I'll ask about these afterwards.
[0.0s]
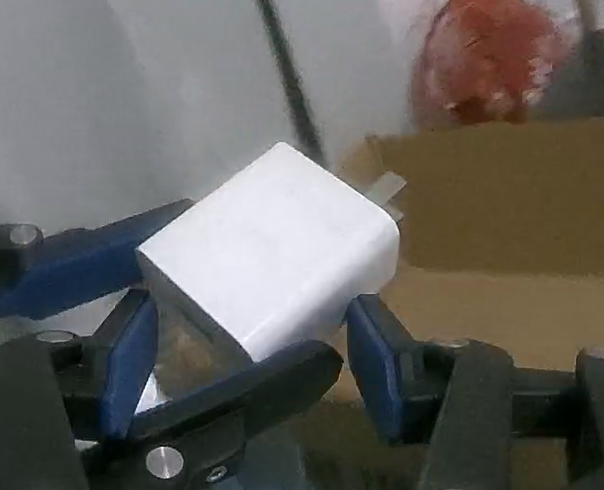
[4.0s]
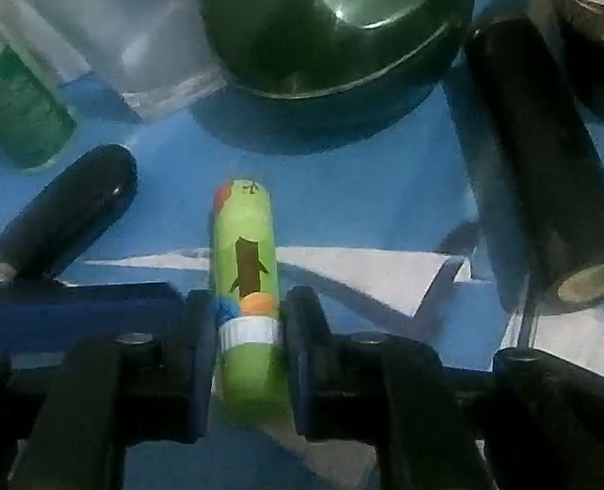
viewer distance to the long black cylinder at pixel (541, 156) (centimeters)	17.0
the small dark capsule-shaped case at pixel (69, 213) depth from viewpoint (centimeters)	23.8
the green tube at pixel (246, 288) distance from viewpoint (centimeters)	14.6
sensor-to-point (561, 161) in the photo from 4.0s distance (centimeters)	16.7
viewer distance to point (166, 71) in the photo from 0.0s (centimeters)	136.3
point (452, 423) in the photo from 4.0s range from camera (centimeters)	7.9
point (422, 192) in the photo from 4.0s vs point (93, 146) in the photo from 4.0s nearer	point (422, 192) in the photo from 4.0s
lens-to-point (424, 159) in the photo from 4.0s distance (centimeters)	21.7
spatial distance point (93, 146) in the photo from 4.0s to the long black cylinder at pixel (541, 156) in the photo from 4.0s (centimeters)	16.5
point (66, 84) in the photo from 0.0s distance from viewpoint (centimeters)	121.7
